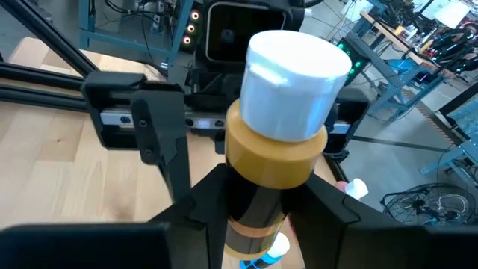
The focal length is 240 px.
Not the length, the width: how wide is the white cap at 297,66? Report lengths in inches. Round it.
1

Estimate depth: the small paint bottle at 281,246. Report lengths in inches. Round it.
13

